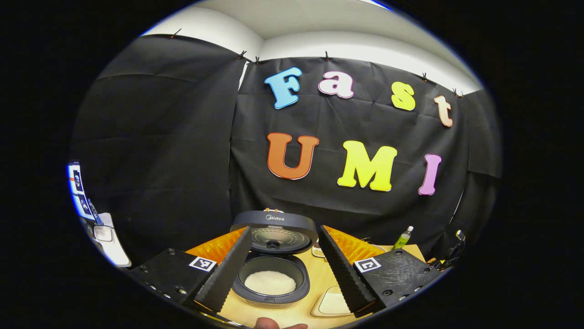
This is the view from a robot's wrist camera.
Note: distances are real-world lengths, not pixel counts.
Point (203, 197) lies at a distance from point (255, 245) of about 61.8 centimeters.
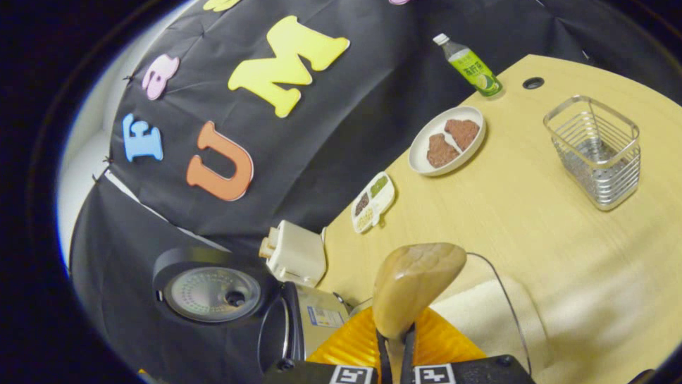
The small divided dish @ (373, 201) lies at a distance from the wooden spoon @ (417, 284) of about 52.6 centimeters.
